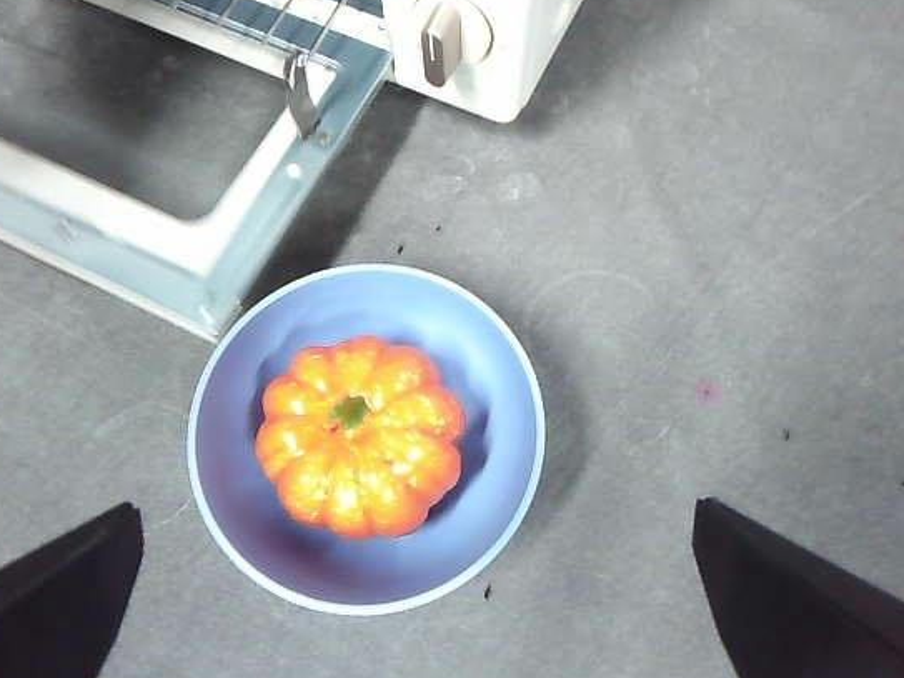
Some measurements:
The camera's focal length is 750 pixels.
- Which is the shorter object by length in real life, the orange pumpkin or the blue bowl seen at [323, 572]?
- the orange pumpkin
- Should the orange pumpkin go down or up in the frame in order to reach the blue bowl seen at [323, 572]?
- down
